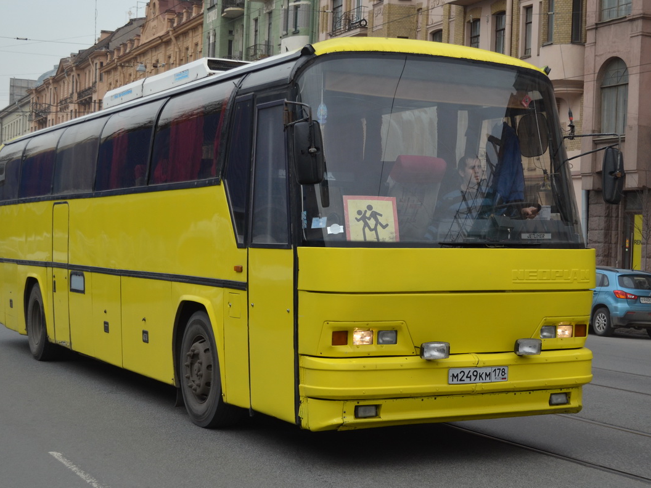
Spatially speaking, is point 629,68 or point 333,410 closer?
point 333,410

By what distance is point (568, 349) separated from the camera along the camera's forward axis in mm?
7541

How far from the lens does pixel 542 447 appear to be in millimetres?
7815

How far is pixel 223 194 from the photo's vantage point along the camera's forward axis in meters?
8.24

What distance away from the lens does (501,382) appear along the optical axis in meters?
7.11

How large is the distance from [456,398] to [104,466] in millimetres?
2544

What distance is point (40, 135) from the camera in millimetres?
14294

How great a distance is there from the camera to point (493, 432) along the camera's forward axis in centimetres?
844

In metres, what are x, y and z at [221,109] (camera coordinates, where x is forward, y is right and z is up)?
(8.52, -0.89, 1.14)

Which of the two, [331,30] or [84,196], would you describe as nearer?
[84,196]

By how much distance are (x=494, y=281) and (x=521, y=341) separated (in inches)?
19.5

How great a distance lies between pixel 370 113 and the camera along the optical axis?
23.2 ft

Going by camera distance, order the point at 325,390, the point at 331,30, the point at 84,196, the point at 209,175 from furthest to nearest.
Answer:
the point at 331,30
the point at 84,196
the point at 209,175
the point at 325,390

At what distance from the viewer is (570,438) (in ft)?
26.9

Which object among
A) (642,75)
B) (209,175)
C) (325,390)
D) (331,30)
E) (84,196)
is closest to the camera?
(325,390)

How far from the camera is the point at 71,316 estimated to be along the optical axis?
12369 mm

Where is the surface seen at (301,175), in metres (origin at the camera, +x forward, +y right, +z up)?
(6.52, -0.15, 0.45)

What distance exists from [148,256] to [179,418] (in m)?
1.69

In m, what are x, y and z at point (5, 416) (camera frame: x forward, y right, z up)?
(9.20, -2.95, -1.59)

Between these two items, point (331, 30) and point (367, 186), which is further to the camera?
point (331, 30)

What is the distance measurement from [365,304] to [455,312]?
0.74 m

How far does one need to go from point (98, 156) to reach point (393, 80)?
5295mm

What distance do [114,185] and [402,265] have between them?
198 inches
